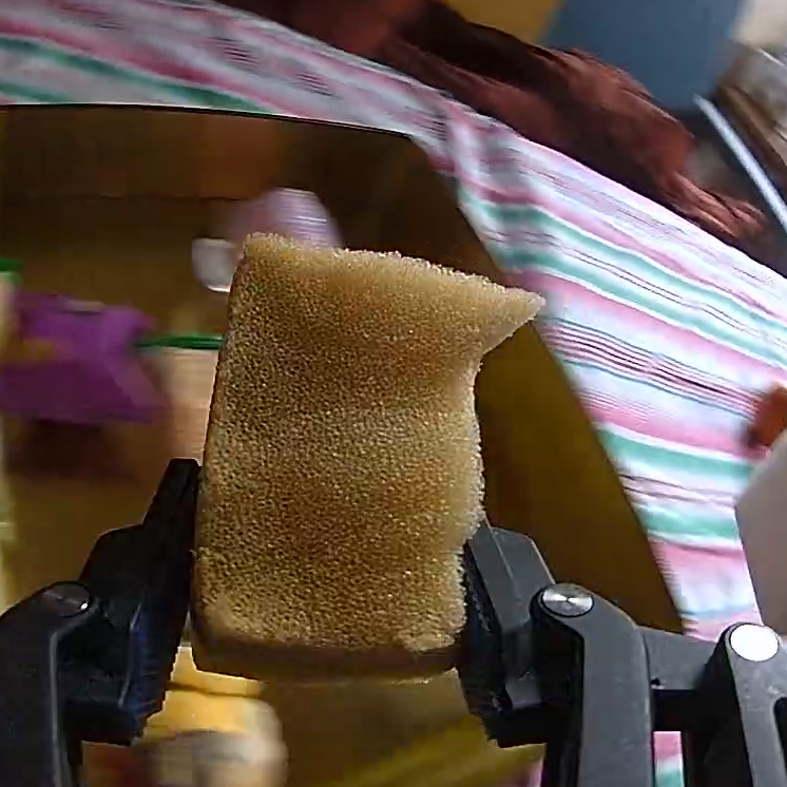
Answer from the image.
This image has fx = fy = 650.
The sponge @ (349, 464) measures 4.6 cm across.
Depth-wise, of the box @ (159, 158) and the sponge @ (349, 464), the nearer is the sponge.
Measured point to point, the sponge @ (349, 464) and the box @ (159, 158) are 22.9 cm apart.
